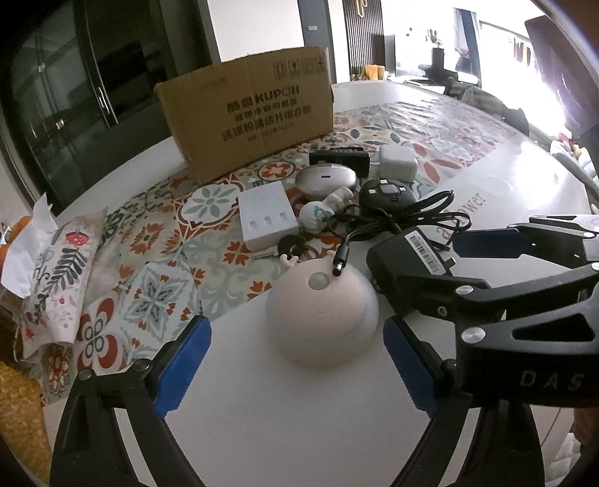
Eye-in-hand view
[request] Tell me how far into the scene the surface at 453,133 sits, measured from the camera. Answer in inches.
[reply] About 13.2 in.
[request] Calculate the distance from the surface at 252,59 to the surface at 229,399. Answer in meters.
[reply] About 0.333 m.
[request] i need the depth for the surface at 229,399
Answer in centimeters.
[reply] About 12.6 cm.
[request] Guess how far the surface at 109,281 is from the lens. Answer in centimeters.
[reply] About 20.4 cm.
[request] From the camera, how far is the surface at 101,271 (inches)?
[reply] About 8.5 in.
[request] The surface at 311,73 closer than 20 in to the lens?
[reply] Yes.
